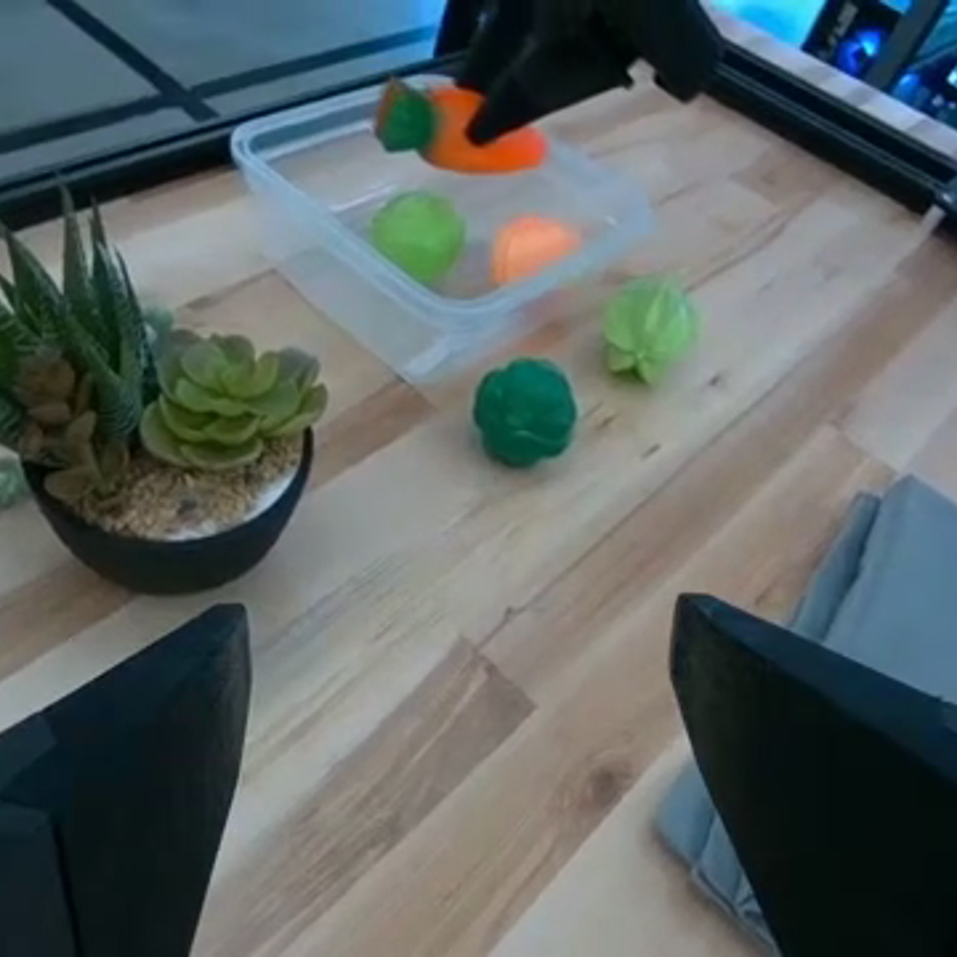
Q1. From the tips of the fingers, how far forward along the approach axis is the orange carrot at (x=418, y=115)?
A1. 36.9 centimeters from the fingertips.

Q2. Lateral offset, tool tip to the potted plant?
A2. Best guess: 8.7 centimeters to the left.

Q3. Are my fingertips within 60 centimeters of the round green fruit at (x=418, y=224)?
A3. Yes.

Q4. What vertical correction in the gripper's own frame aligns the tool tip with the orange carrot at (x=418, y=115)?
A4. It's 8.4 centimeters up.

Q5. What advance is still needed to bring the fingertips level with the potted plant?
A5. About 18.5 centimeters.

